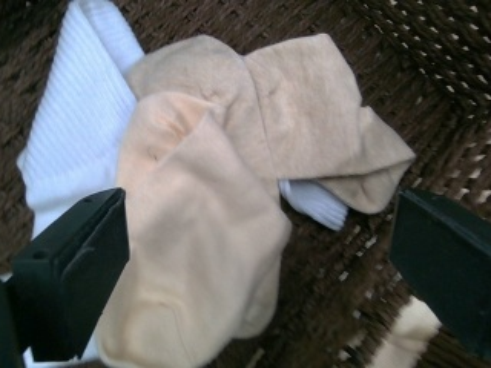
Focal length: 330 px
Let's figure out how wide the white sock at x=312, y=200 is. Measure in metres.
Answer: 0.019 m
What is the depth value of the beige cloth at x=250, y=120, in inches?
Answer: 7.2 in
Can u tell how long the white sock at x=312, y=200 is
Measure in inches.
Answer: 1.9 in
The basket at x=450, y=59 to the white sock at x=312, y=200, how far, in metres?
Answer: 0.129 m
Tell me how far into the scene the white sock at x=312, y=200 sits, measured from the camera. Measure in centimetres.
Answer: 19.8 cm
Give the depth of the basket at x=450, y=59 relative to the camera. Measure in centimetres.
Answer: 21.0 cm
